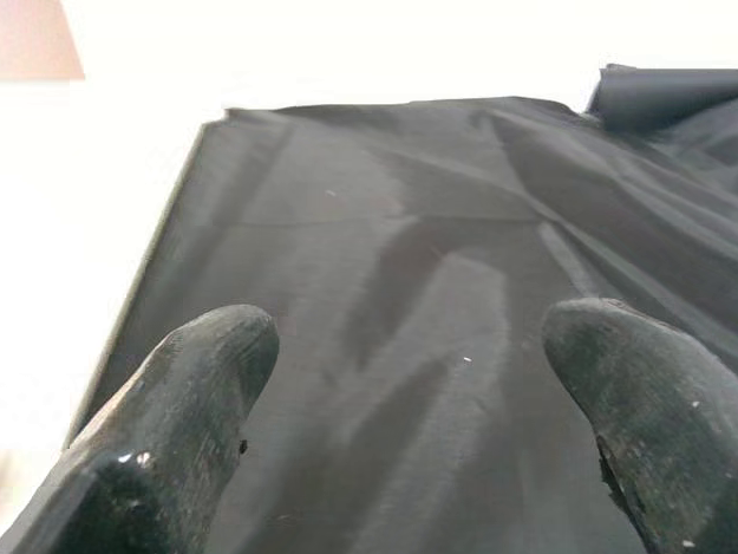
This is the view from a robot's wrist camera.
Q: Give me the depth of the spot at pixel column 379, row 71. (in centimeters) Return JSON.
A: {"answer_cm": 48.5}
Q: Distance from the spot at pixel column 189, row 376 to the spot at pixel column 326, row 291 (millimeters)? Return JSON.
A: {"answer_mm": 176}
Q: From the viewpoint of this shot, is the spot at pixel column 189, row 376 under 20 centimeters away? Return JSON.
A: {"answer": true}
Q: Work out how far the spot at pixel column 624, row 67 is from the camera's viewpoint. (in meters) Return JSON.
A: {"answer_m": 0.428}
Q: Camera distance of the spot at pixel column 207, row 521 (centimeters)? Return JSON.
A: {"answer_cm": 7.1}
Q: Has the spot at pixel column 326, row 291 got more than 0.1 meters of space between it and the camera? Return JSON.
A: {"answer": true}
